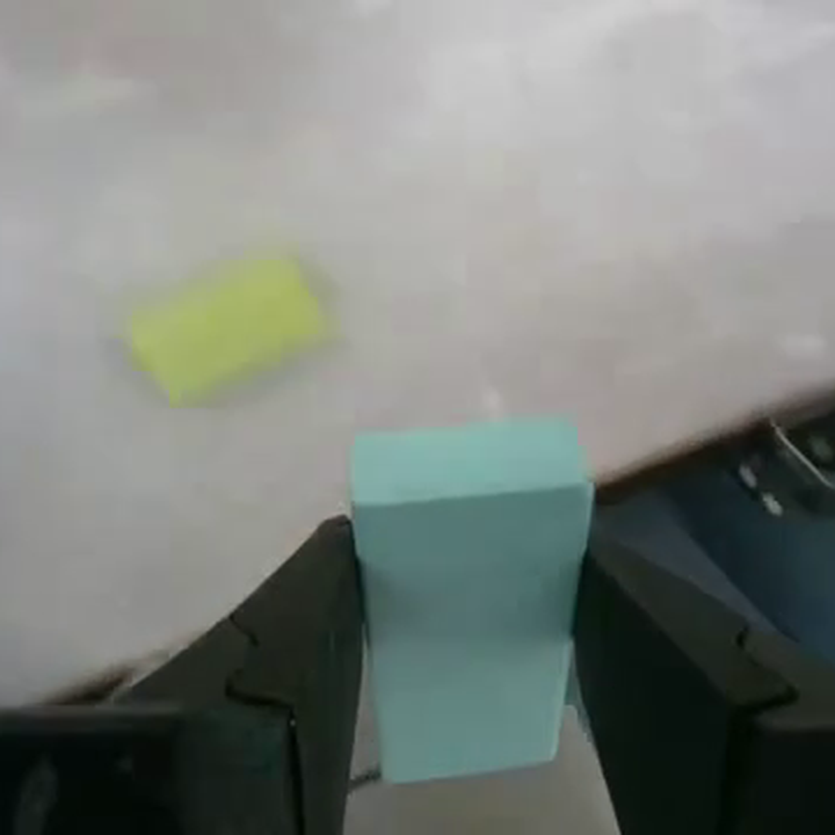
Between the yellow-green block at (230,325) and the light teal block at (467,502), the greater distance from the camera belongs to the yellow-green block.
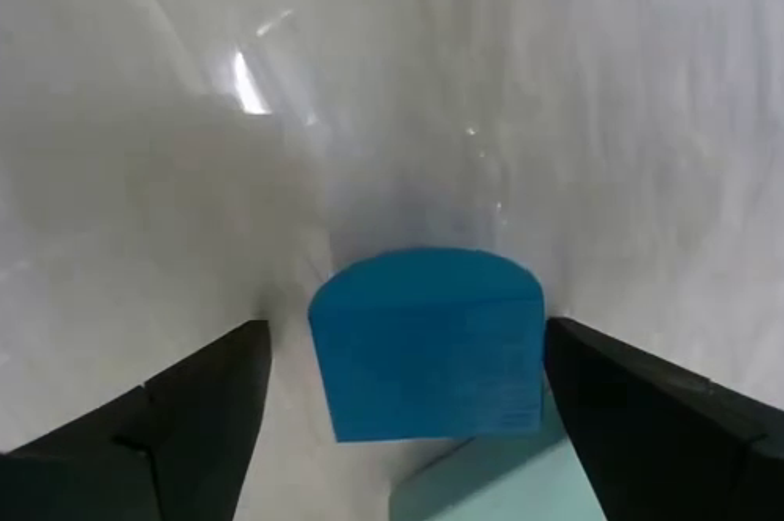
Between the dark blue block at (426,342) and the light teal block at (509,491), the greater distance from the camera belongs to the light teal block.
